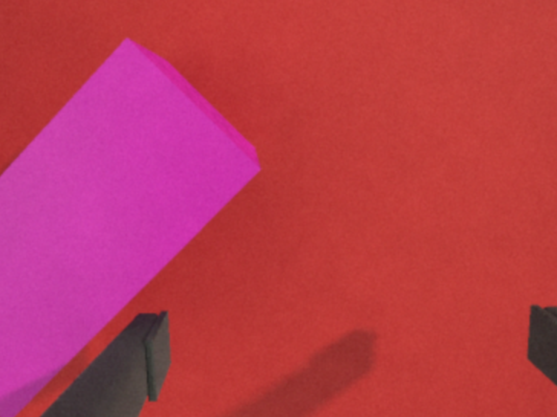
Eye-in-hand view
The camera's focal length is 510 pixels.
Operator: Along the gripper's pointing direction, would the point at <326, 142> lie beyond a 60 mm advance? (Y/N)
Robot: N
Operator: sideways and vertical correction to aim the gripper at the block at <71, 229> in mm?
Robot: 61 to the left; 30 up
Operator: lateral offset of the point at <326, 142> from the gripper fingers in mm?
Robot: 2 to the left
